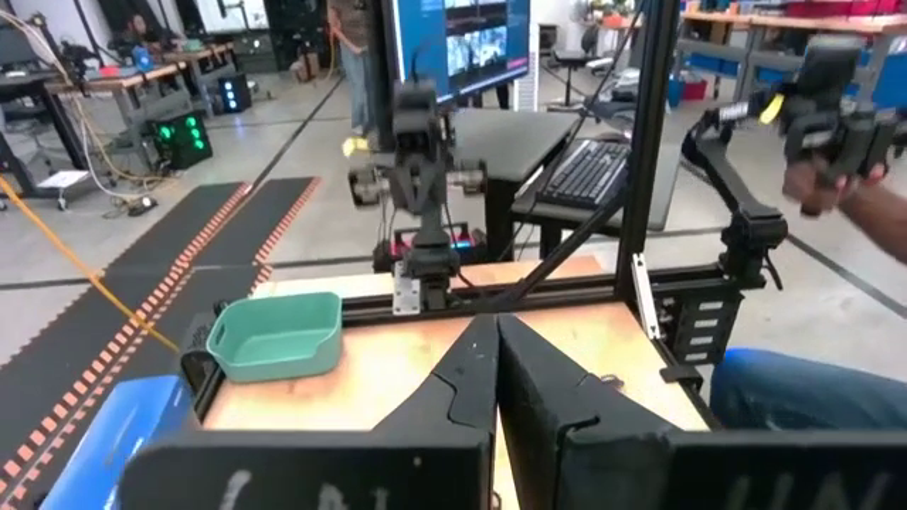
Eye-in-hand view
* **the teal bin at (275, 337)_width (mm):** 210
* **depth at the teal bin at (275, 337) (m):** 0.827
